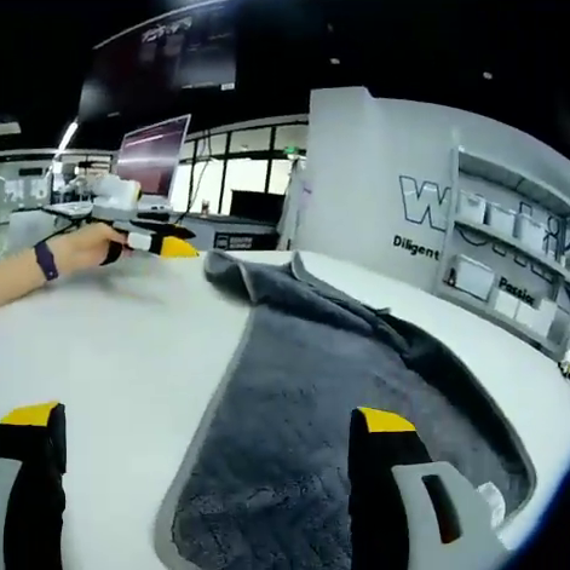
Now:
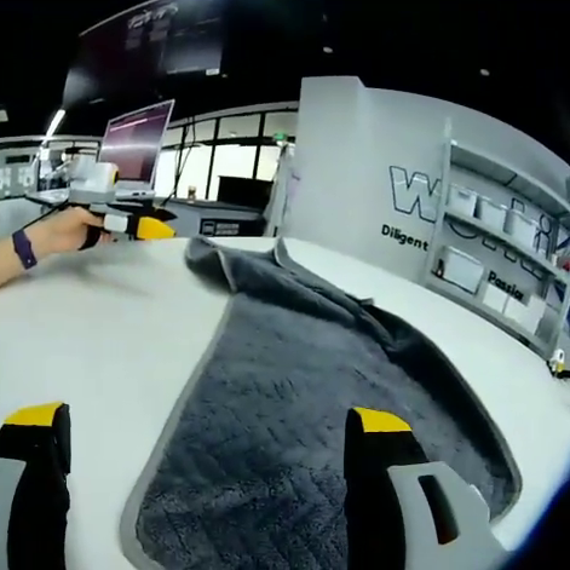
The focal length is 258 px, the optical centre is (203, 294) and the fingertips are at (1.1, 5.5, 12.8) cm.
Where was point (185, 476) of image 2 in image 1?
[218, 478]
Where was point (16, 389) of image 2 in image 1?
[36, 394]
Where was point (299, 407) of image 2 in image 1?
[324, 411]
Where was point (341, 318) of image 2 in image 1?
[360, 328]
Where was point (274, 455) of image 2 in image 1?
[302, 456]
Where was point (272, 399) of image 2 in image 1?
[299, 404]
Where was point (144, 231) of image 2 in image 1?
[167, 250]
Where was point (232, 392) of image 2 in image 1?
[260, 398]
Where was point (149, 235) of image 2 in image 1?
[172, 253]
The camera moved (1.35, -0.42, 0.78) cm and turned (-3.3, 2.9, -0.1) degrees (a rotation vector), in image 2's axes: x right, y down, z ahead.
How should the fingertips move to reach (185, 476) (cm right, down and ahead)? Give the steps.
Same point in image 1: (218, 478)
Lens distortion: large, but it has little effect on this depth
With the camera's turn undone = (218, 478) rotated by (3.3, -2.9, 0.1) degrees = (204, 456)
Parallax in y = 456 - 476 = -20 px
Pixels from centre = 456 - 294 = 162 px
Depth = (focal length * move down - pixels from centre * move ahead) / parallax = (258 * (-0.42) - 162 * 0.78) / (-20) = (-108.36 - 126.36) / (-20) = -234.72 / (-20) = 11.7 cm
Right of the camera: about -1.0 cm
Down from the camera: about 10.1 cm
Offset = (right, down, depth) - fingertips = (-1.0, 10.1, 11.7) - (1.1, 5.5, 12.8) = (-2.1, 4.6, -1.1) cm
Between the fingers? no
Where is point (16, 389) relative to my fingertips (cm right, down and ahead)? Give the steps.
Same point in image 1: (36, 394)
Lens distortion: too large to triangulate
Depth: about 15.5 cm
Right of the camera: about -14.9 cm
Down from the camera: about 7.5 cm
Offset = (right, down, depth) - fingertips = (-14.9, 7.5, 15.5) - (1.1, 5.5, 12.8) = (-16.0, 2.0, 2.7) cm
Between the fingers? no
